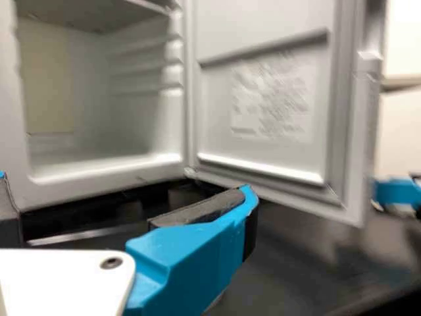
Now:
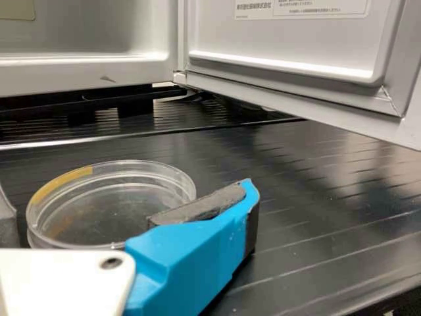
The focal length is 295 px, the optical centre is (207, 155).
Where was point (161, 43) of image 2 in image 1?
[177, 148]
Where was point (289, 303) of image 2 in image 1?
out of view
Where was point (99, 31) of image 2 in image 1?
[124, 137]
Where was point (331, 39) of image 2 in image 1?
[293, 155]
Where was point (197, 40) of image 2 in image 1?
[203, 146]
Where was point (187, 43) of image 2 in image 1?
[196, 148]
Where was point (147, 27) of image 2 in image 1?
[165, 137]
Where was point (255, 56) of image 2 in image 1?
[246, 162]
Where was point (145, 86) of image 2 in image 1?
[163, 181]
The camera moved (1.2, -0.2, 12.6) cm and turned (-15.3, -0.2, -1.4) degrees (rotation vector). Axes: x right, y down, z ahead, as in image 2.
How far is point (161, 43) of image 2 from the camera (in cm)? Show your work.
Match in image 1: (177, 148)
Lens distortion: small
Corrected for the turn = (177, 148) rotated by (15.3, 0.2, 1.4) degrees = (178, 66)
Disparity in y = 66 − 43 = 23 px
Pixels from centre = 66 − 155 = -89 px
Depth = (focal length × move down − pixels from centre × move ahead) / disparity = (295 × (-0.2) − (-89) × 12.6) / 23 = (-59 − (-1121.4)) / 23 = 1062.4 / 23 = 46.2 cm
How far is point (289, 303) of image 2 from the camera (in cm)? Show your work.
Match in image 1: out of view, so can't triangulate
Estimated depth ≈ 14.1 cm
